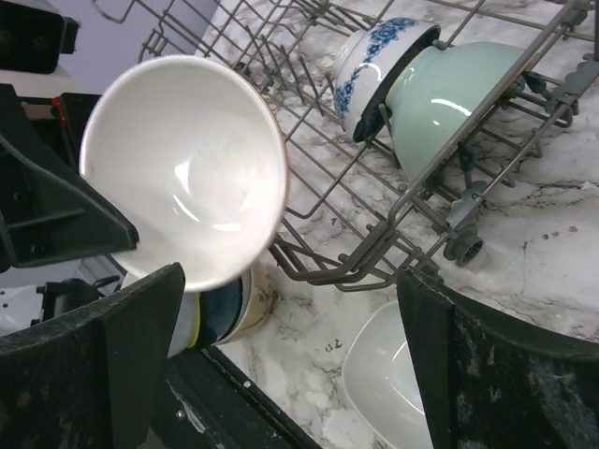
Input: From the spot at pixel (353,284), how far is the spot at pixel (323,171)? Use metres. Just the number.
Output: 0.151
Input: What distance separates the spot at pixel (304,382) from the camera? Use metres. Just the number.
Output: 0.385
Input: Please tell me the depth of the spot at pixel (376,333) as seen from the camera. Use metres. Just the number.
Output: 0.319
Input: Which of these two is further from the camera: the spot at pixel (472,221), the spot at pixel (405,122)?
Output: spot at pixel (472,221)
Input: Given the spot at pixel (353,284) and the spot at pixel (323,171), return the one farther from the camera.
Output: spot at pixel (323,171)
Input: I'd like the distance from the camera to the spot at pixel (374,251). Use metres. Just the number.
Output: 0.218
